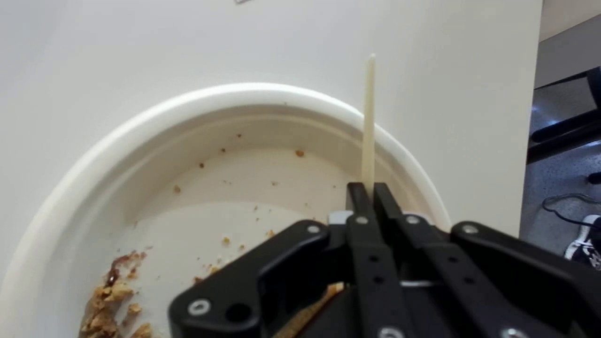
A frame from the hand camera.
1. Tell me the distance from the camera to the spot at pixel (324, 153).
[A] 0.412 m [B] 0.198 m
B
2. I need to know: is the slim whitish fork at pixel (369, 118) over 0.4 m from the camera?
[A] No [B] Yes
A
3. How long would a straight line from the slim whitish fork at pixel (369, 118) to the spot at pixel (473, 140) be?
[A] 0.171 m [B] 0.115 m
B
